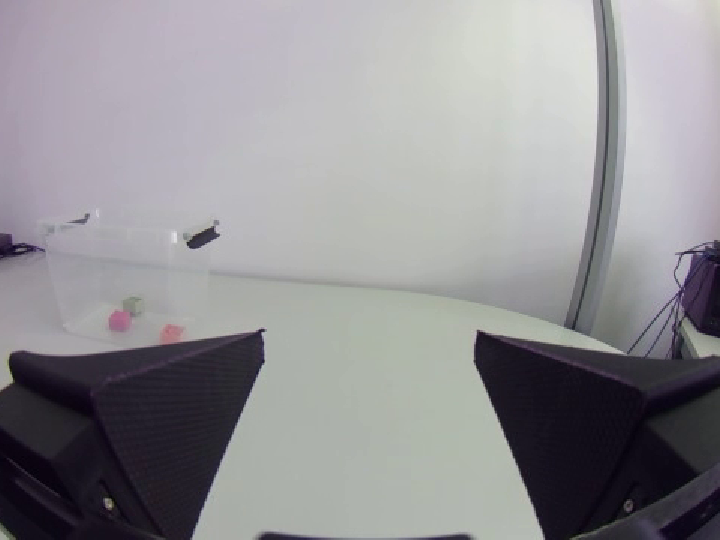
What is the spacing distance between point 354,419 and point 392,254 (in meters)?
0.514

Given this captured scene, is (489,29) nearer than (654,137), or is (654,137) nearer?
(489,29)

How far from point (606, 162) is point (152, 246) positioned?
80.5 cm

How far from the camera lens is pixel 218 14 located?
0.622m

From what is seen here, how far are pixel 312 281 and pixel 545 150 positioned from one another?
27.29 inches

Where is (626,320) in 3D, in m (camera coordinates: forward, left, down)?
(0.959, -0.965, 0.199)

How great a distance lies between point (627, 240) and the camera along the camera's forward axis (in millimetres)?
874

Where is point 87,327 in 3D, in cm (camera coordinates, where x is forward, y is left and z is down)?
(40.6, 42.9, 9.7)

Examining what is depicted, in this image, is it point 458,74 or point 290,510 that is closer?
point 290,510

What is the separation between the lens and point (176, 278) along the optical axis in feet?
1.304

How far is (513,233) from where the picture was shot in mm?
820

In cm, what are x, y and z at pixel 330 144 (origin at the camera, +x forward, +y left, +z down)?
(73.8, 6.8, -28.4)

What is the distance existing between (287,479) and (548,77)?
101.0 cm

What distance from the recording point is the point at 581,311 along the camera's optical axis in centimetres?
63.0

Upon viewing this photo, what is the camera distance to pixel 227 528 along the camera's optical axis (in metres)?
0.191

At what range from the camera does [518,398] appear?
7.5cm

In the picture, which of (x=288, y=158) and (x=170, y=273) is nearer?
(x=170, y=273)

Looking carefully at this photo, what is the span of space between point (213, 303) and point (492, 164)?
70.7cm

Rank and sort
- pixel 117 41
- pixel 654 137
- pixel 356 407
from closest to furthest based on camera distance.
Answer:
pixel 356 407 < pixel 117 41 < pixel 654 137

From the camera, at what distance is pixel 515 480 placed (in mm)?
257

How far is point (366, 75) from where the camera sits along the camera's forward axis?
2.288 feet

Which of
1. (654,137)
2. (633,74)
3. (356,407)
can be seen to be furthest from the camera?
(654,137)

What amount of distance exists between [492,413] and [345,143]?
0.625 meters
